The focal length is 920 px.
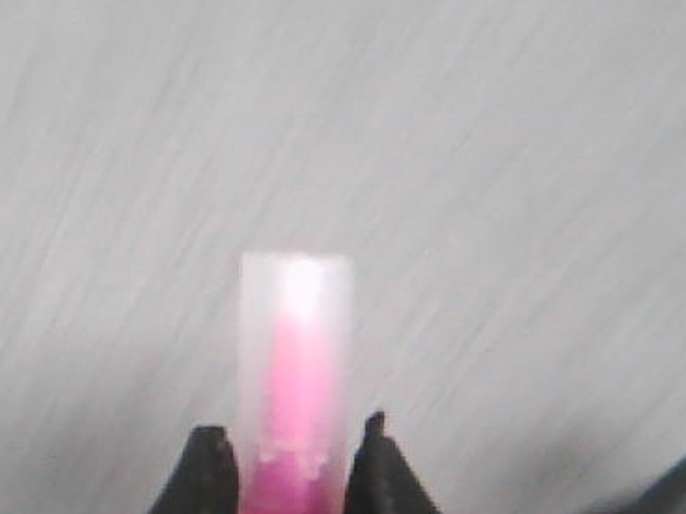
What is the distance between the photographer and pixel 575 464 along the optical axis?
318 millimetres

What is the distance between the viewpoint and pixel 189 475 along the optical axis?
0.322 ft

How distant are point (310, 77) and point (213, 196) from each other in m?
0.076

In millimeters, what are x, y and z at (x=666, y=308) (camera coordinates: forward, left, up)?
(376, -129, -20)

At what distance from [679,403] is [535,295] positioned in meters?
0.066

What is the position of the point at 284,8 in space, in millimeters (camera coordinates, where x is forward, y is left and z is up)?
(368, 24, 100)

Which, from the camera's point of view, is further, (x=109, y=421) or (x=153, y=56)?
(x=153, y=56)

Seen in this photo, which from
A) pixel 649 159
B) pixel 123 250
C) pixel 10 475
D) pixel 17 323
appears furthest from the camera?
pixel 649 159

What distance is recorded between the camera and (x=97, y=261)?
27.8 centimetres

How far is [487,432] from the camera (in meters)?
0.309

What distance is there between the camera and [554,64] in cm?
42.5

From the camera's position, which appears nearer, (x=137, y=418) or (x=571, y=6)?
(x=137, y=418)

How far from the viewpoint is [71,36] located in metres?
0.317

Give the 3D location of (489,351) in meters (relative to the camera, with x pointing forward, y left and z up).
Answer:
(0.327, -0.051, -0.033)

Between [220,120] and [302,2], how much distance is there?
77mm

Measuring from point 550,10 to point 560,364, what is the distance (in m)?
0.189

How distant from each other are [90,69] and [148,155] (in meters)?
0.038

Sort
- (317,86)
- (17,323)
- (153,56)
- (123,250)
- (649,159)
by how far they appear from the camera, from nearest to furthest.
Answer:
(17,323)
(123,250)
(153,56)
(317,86)
(649,159)

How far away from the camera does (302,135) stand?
341 mm

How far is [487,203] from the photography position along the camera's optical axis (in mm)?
364

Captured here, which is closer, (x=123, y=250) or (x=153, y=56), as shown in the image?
(x=123, y=250)

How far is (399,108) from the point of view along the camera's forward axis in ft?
1.213

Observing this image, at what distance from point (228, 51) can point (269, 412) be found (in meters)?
0.258
